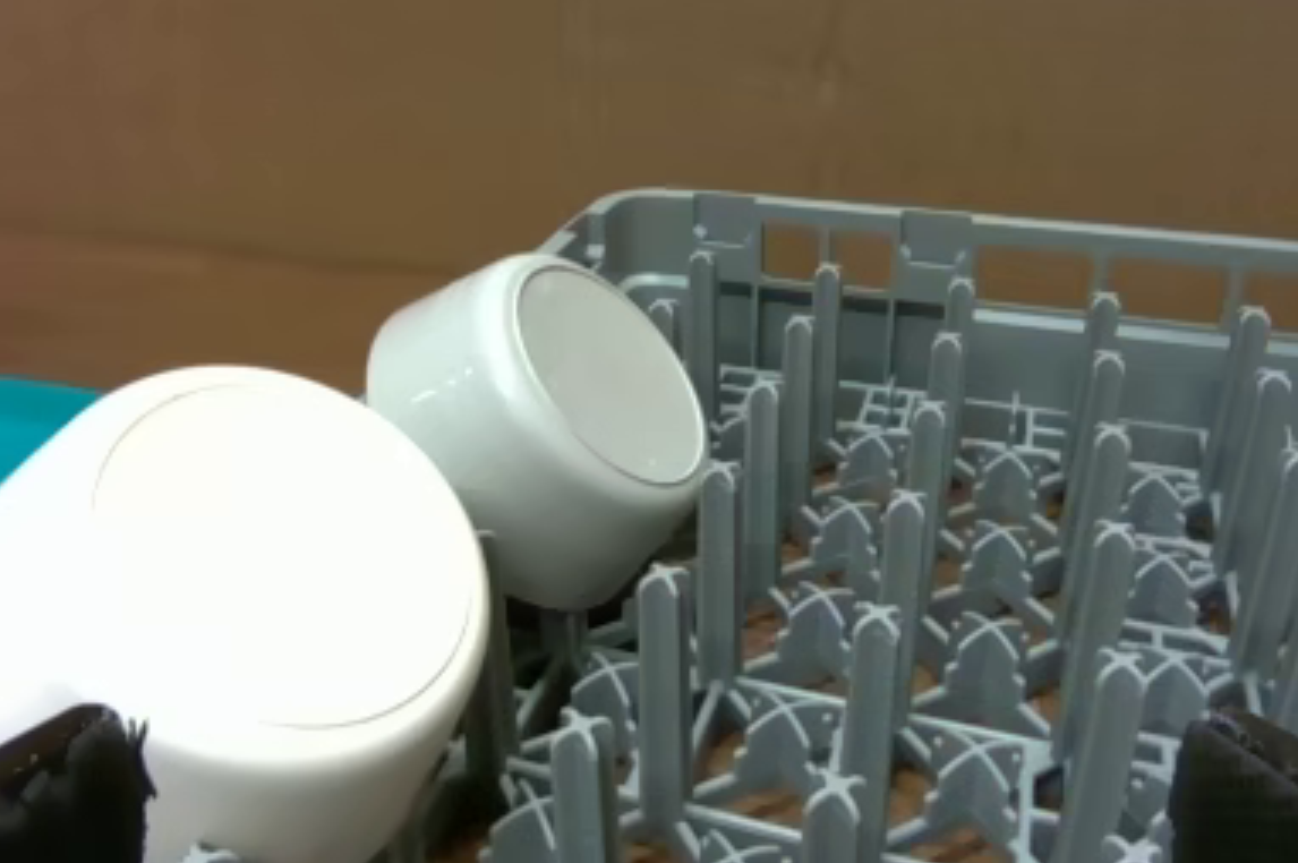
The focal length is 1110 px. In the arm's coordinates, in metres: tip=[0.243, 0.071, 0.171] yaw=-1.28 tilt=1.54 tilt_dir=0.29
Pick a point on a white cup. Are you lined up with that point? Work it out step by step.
White cup: pixel (208, 575)
Where the gripper would land if lowered straight down: below the image
Gap right in the image ≈ -0.089 m
Gap up in the image ≈ 0.103 m
Image right, in the arm's axes = (cos(yaw), sin(yaw)) = (cos(-1.28), sin(-1.28)) = (0.287, -0.958)
Image up, in the arm's axes = (-sin(yaw), cos(yaw)) = (0.958, 0.287)
Move = gap right × image right + gap up × image up = -0.089 × (0.287, -0.958) + 0.103 × (0.958, 0.287) = (0.073, 0.115) m
New position = tip + move = (0.243, 0.071) + (0.073, 0.115) = (0.316, 0.186) m
Length of the move = √(0.073² + 0.115²) = 0.136 m
Lined up (within 0.02 m)? 0.136 ≥ 0.02, so no
